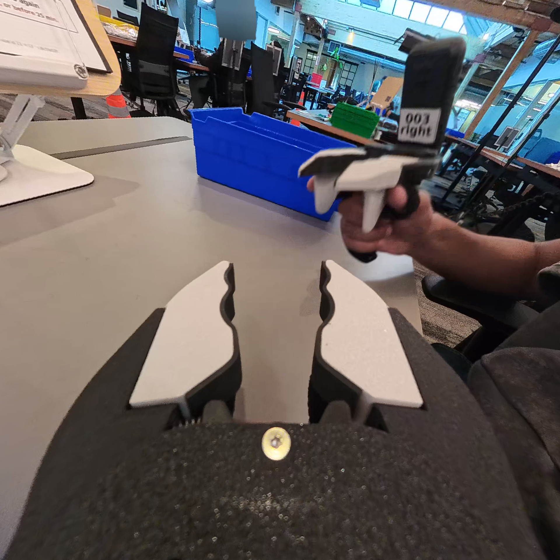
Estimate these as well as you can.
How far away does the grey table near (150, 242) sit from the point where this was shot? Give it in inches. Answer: 10.9 inches
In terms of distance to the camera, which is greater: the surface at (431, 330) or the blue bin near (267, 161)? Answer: The surface at (431, 330)
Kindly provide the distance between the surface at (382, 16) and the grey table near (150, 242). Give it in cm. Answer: 766.0 centimeters
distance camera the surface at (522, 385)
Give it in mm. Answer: 210 millimeters
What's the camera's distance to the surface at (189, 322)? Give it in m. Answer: 0.084 meters
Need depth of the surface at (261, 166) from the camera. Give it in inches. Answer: 15.7 inches
